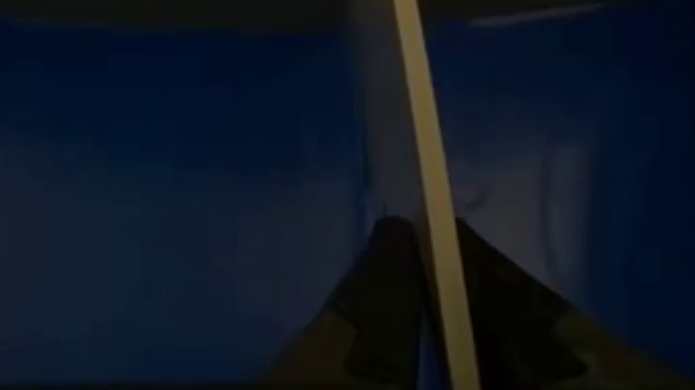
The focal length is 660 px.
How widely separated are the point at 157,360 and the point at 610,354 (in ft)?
0.616

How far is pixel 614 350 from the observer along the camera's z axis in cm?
6.5

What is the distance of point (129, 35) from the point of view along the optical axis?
24.0 centimetres

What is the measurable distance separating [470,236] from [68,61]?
19.6 centimetres

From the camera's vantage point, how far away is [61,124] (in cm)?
24.3

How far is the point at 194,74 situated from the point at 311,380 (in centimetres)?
20.0

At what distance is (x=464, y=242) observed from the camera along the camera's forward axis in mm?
94

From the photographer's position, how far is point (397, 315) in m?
0.072

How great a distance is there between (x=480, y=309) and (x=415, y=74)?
0.031 meters

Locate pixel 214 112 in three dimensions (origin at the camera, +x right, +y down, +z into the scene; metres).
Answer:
(-0.049, -0.031, 0.243)

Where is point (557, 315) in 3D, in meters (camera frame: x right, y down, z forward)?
(0.023, 0.013, 0.071)

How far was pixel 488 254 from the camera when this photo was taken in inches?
3.51

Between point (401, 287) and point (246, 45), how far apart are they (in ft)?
0.586

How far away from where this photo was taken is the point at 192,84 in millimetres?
242

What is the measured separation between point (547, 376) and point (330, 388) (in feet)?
0.102

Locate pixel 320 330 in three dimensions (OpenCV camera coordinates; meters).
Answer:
(-0.003, 0.014, 0.070)

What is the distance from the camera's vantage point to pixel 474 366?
0.073 meters

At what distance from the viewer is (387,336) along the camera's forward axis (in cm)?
6.8
